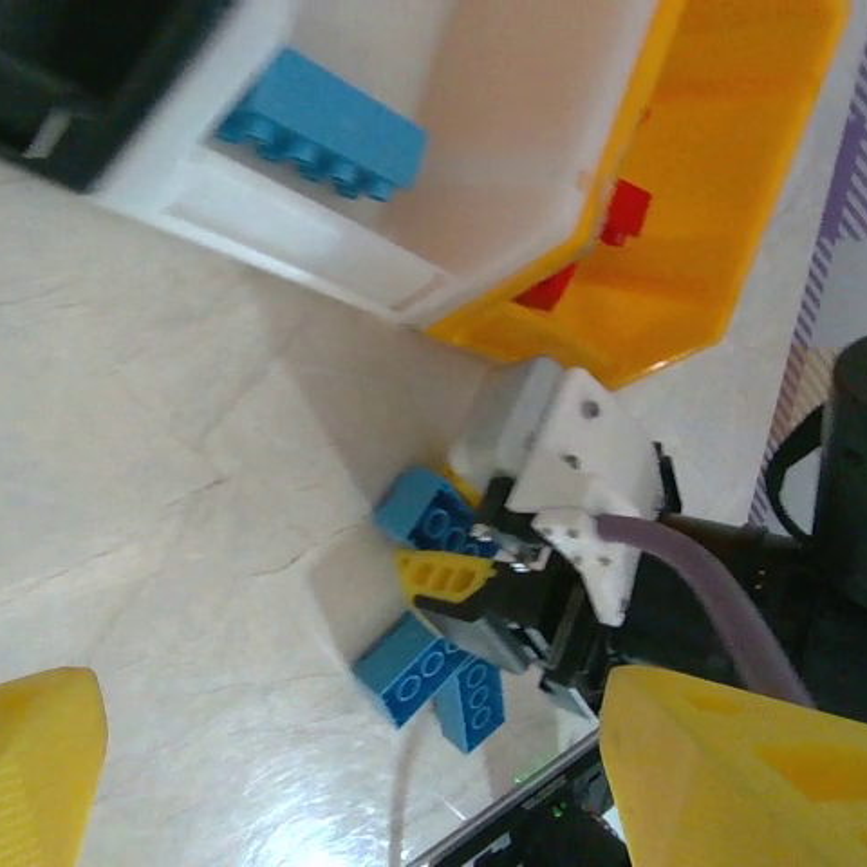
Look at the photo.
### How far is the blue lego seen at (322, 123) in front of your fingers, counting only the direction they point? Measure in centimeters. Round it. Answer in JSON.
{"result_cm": 15}

